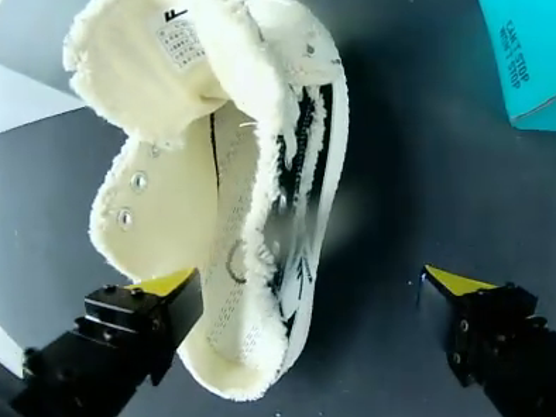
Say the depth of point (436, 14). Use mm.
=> 166 millimeters
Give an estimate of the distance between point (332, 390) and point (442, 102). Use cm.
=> 22.5 centimeters
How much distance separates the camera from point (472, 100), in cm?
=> 16.4 centimeters
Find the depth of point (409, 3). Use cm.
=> 17.1 centimeters
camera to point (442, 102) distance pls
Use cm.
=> 17.0 centimeters
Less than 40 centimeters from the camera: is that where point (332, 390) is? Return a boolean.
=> true
